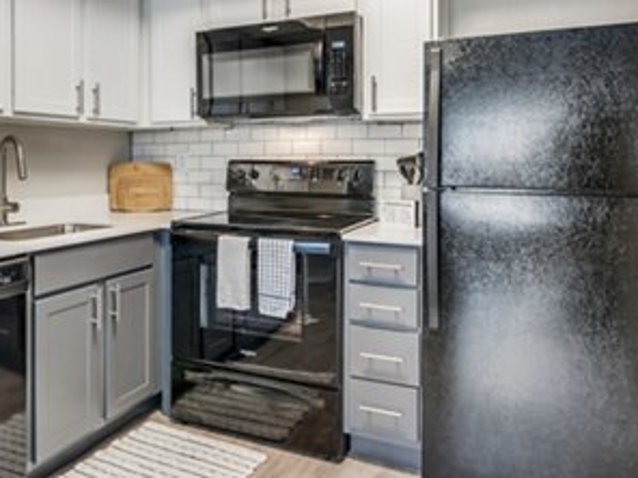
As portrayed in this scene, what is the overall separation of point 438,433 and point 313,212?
4.11ft

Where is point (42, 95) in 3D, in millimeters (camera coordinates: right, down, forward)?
(-1225, -631, 2474)

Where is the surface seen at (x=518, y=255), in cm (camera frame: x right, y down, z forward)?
(62, 4, 217)

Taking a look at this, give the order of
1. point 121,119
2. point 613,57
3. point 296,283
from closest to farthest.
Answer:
1. point 613,57
2. point 296,283
3. point 121,119

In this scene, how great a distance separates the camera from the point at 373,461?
2673 mm

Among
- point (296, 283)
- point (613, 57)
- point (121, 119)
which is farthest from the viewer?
point (121, 119)

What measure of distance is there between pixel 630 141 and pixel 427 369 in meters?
0.98

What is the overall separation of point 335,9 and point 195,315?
62.6 inches

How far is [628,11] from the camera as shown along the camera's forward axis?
2959mm

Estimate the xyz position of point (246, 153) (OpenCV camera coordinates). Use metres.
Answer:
(-0.41, -0.48, 3.35)

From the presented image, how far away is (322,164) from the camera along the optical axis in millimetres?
3168

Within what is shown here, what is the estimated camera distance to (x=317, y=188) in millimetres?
3183

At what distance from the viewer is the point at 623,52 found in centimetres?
202

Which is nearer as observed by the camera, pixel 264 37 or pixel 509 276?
pixel 509 276

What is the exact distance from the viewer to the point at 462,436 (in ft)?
7.59

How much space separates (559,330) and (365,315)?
68 centimetres

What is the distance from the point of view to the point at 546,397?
2200mm

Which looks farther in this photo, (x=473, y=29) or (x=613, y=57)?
(x=473, y=29)

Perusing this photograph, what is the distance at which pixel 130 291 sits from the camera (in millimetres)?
2610

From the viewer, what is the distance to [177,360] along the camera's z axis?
282 centimetres

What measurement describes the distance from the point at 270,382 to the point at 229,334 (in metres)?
0.27

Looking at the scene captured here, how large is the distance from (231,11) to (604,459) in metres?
2.42
